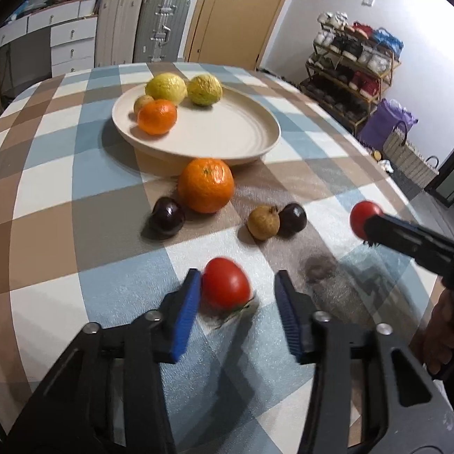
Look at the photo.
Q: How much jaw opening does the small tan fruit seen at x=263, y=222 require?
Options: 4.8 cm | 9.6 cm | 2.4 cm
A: 2.4 cm
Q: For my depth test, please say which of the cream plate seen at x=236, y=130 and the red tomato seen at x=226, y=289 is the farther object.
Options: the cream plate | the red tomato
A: the cream plate
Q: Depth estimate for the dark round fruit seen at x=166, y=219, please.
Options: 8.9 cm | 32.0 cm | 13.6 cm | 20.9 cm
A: 13.6 cm
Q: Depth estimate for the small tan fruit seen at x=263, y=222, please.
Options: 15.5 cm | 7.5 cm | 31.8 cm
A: 15.5 cm
